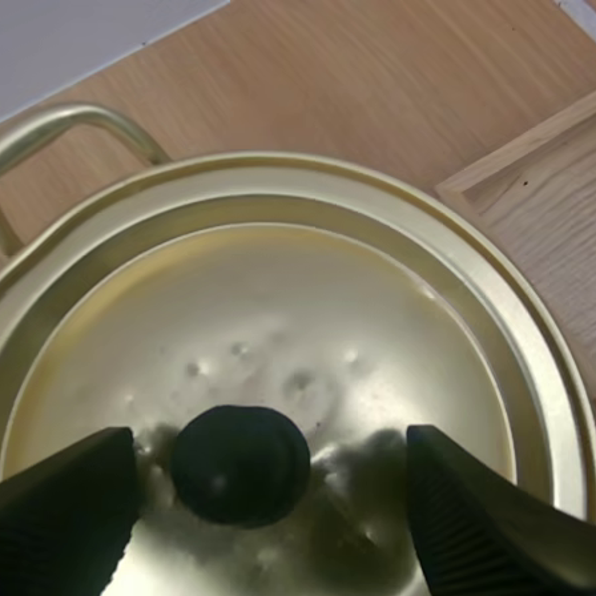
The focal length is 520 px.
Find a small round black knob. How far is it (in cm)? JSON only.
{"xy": [242, 463], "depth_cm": 10.1}
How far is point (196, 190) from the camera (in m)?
0.14
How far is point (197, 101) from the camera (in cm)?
24.0
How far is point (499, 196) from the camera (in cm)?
21.5
